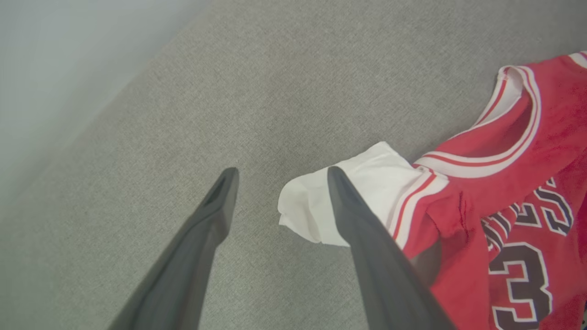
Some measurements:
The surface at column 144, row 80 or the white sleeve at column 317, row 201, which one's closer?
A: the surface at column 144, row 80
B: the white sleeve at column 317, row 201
B: the white sleeve at column 317, row 201
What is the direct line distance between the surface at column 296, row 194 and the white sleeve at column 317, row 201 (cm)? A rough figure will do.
2 centimetres
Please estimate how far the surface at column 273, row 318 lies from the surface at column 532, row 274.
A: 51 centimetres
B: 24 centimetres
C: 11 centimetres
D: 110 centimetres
B: 24 centimetres
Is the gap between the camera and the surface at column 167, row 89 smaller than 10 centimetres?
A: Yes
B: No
B: No
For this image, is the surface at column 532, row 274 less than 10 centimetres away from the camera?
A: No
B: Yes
A: No
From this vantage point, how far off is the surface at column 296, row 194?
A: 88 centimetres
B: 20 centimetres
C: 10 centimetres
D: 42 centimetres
B: 20 centimetres
